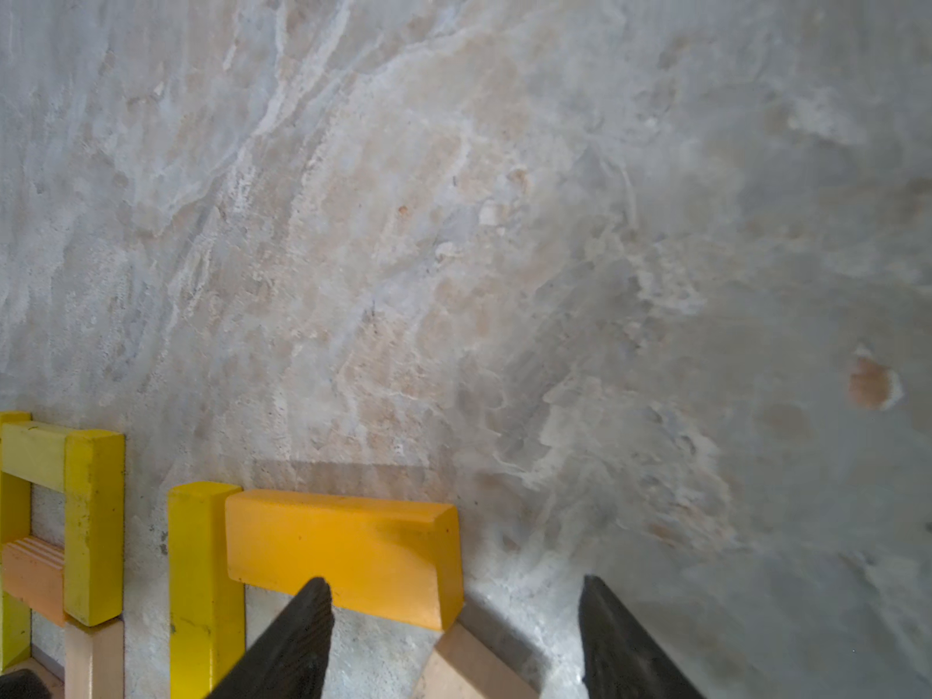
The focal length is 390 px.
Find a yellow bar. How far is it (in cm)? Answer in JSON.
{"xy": [94, 447], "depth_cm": 20.0}
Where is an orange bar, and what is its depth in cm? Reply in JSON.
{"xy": [32, 559], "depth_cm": 23.4}
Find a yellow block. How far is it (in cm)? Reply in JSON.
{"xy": [381, 549], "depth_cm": 11.6}
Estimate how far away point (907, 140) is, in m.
0.080
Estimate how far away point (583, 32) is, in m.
0.109
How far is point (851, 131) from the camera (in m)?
0.084
